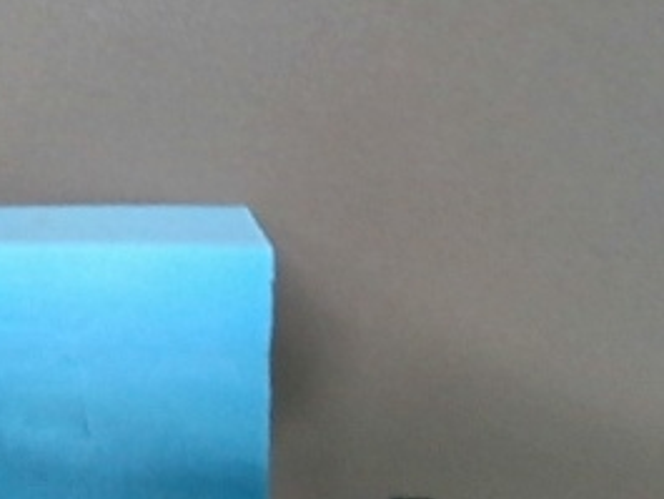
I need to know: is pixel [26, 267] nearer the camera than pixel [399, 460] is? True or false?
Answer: true
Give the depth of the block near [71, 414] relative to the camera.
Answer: The camera is 5.7 in from the block near [71, 414].
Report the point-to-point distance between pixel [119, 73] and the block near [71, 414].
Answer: Approximately 3.1 in.
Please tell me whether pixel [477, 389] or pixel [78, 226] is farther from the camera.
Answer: Pixel [477, 389] is deeper.
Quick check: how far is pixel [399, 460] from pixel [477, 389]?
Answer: It comes to 0.9 in.
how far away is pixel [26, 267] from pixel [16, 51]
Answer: They're about 2.8 in apart.
